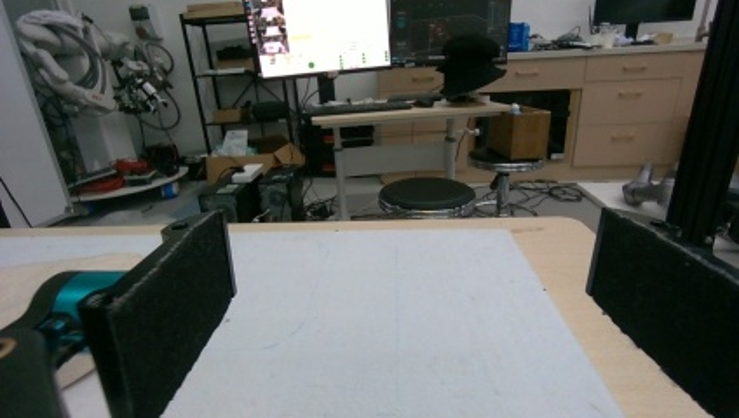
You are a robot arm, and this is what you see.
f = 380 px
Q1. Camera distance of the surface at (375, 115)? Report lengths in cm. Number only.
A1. 145.0

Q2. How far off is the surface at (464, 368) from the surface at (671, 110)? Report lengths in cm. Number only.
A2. 292.9

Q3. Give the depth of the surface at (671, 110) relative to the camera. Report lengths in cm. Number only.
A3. 238.3

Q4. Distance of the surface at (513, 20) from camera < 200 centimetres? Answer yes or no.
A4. no

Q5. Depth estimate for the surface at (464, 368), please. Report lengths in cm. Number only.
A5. 23.9

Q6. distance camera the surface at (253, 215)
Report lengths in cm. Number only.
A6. 174.5

